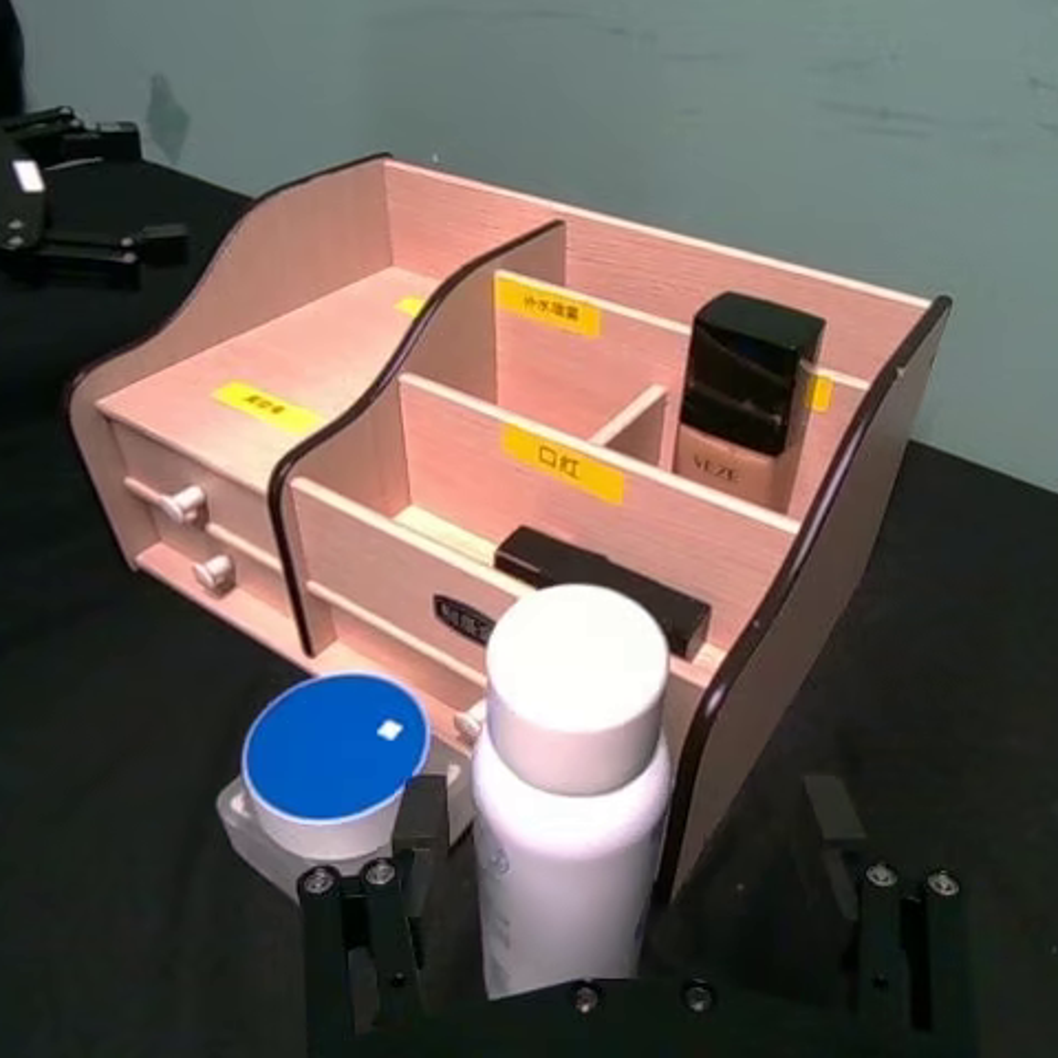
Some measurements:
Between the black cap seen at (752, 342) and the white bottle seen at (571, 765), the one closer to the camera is the white bottle.
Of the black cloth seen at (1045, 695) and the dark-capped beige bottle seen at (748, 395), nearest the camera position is the dark-capped beige bottle.
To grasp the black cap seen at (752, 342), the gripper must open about 0.035 m.
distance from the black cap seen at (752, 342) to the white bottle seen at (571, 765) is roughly 0.156 m
